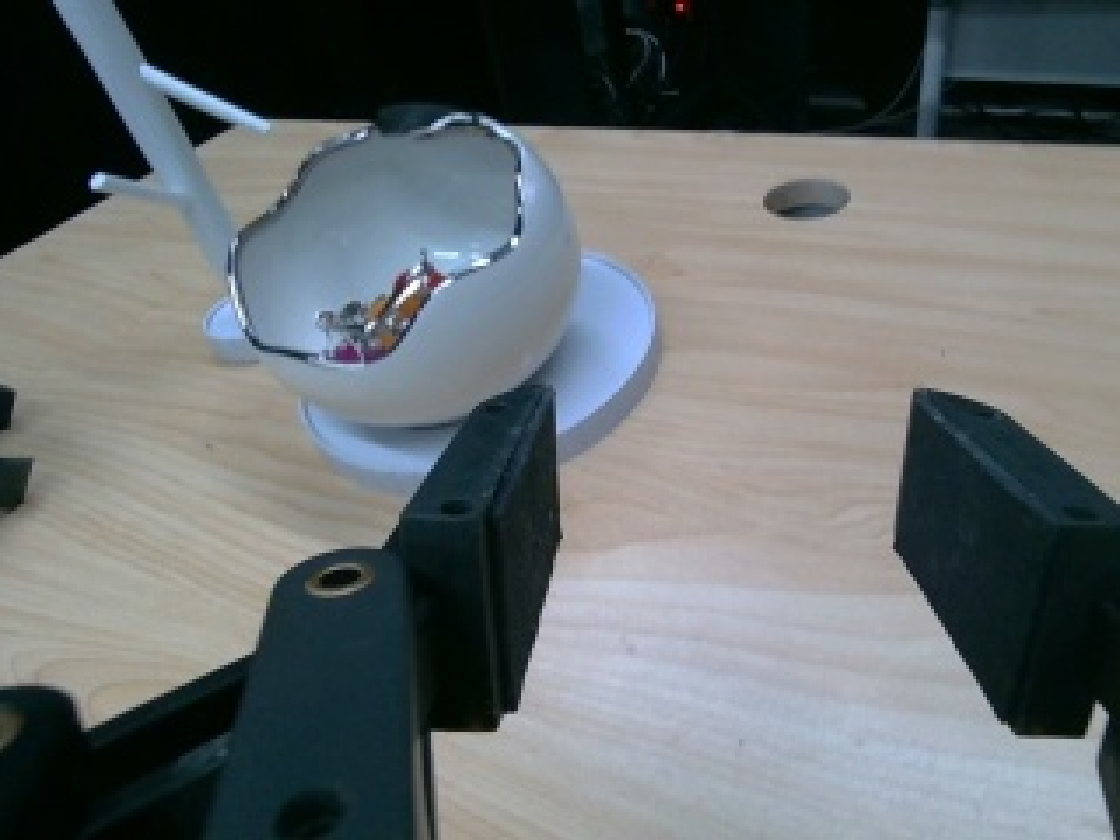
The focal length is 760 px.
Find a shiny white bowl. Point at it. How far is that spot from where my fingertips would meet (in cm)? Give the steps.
Where the fingertips would meet: pixel (727, 463), depth ≈ 11.2 cm
Shiny white bowl: pixel (439, 197), depth ≈ 34.8 cm
Forward = object depth − fingertip depth = 34.8 − 11.2 = 23.6 cm
Right of the fingertips ≈ -11.3 cm
Down from the fingertips ≈ -10.8 cm
Straight-line distance = √(forward² + right² + down²) = √(23.6² + (-11.3)² + (-10.8)²) = 28.3 cm
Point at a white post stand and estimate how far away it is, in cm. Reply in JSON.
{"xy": [141, 85], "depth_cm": 32.7}
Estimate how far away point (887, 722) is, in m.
0.22
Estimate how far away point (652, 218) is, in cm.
45.1
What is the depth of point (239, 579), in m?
0.29
